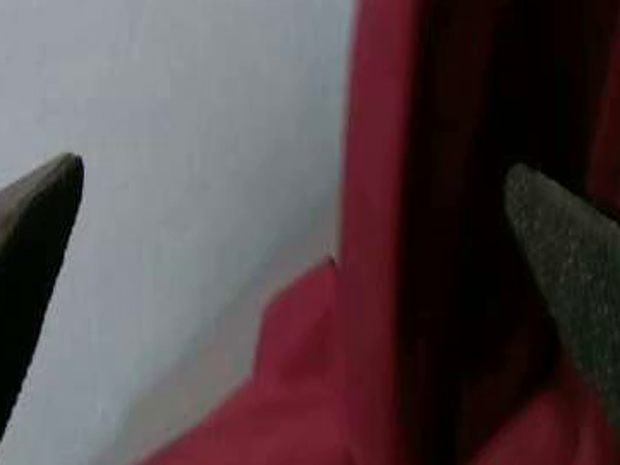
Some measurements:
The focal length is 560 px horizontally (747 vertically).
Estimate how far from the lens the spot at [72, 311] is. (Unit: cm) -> About 47.8 cm
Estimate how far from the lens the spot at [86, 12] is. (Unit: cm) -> About 46.7 cm
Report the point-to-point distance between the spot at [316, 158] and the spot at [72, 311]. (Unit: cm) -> About 28.5 cm
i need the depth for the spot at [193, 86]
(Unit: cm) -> About 53.0 cm
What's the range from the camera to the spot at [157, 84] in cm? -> About 50.9 cm
